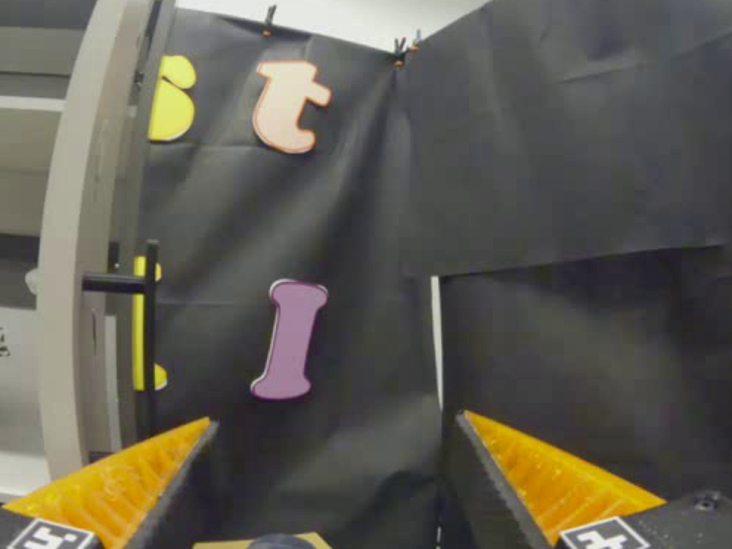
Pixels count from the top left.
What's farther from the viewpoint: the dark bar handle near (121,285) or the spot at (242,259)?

The spot at (242,259)

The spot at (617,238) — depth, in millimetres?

~708 mm

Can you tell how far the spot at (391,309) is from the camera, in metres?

~1.184 m

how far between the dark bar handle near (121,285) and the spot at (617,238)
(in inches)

~29.3 in

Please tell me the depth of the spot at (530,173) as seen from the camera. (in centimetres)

~87.5 cm

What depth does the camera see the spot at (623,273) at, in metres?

~0.757 m

